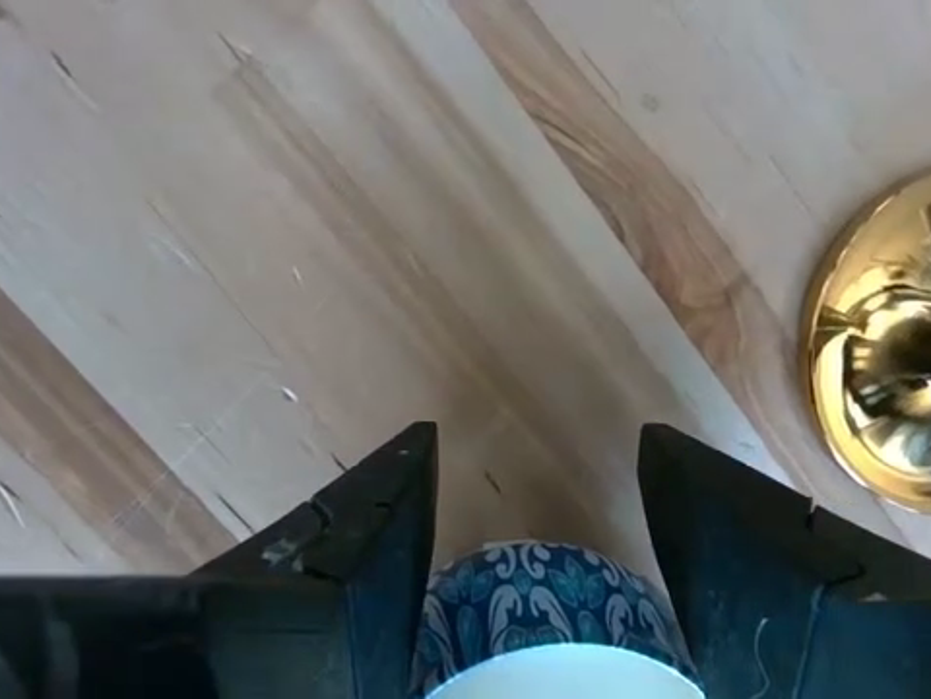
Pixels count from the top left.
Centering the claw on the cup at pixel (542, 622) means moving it 3mm to the left and 6mm down.
